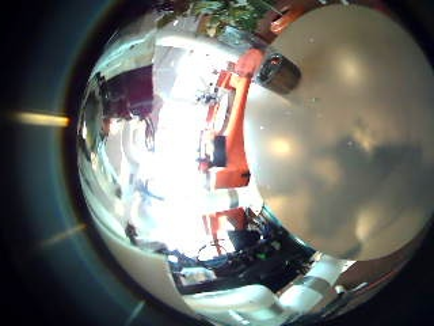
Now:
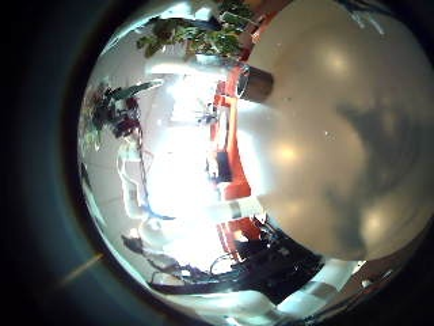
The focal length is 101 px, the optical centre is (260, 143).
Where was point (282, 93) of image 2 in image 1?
[307, 90]
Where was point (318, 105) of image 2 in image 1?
[344, 114]
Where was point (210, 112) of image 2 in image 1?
[211, 92]
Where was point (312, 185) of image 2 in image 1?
[323, 186]
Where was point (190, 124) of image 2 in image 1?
[188, 101]
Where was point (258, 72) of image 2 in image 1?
[289, 63]
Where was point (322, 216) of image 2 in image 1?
[326, 215]
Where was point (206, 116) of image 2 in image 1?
[206, 95]
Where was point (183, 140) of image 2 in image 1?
[179, 117]
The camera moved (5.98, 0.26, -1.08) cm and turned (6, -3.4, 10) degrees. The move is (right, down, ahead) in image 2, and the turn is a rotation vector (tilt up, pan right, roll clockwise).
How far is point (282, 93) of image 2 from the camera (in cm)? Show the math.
In image 1: (307, 90)
Lens distortion: too large to triangulate
Depth ≈ 26.2 cm
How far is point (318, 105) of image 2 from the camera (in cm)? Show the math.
In image 1: (344, 114)
Lens distortion: too large to triangulate
Depth ≈ 17.7 cm
